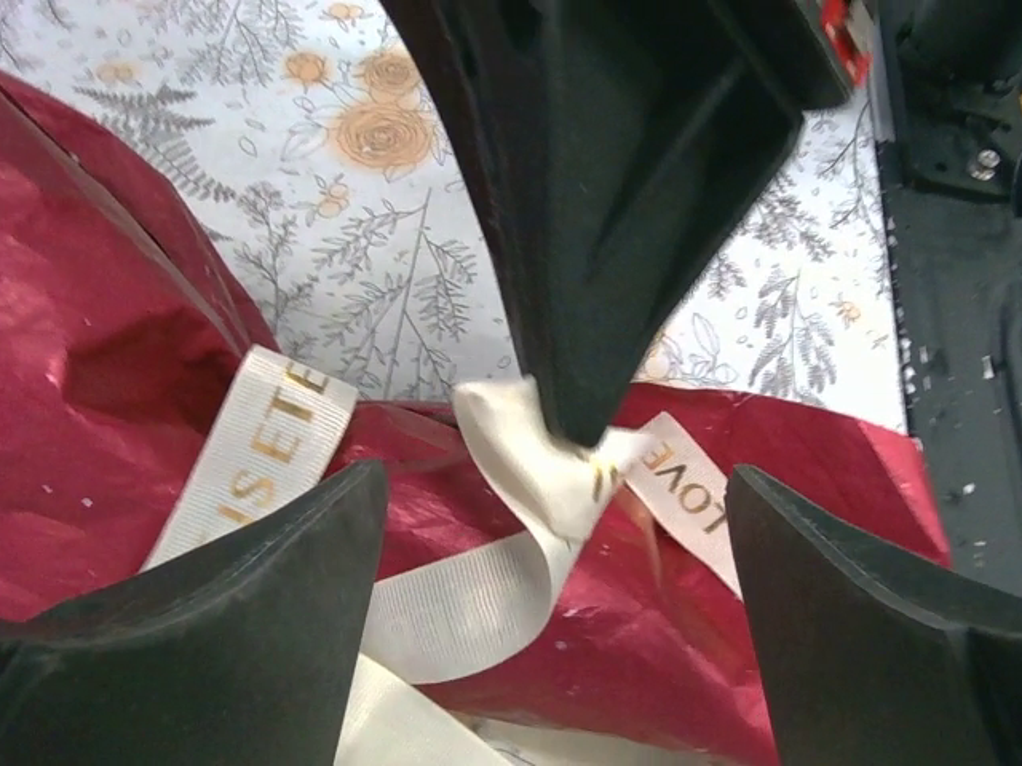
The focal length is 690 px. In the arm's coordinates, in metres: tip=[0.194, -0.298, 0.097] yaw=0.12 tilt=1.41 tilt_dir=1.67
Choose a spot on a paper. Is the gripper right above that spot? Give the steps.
Paper: at (34, 369)
Going straight down, the gripper lands at: (560, 476)
Gap right in the image ≈ -0.106 m
Gap up in the image ≈ 0.012 m
Image right, in the arm's axes = (cos(yaw), sin(yaw)) = (cos(0.12), sin(0.12)) = (0.993, 0.120)
Image up, in the arm's axes = (-sin(yaw), cos(yaw)) = (-0.120, 0.993)
Move = gap right × image right + gap up × image up = -0.106 × (0.993, 0.120) + 0.012 × (-0.120, 0.993) = (-0.107, -0.001) m
Target = tip + move = (0.194, -0.298) + (-0.107, -0.001) = (0.087, -0.299) m
Length of the move = √((-0.107)² + (-0.001)²) = 0.107 m
Lined up (within 0.02 m)? 0.107 ≥ 0.02, so no
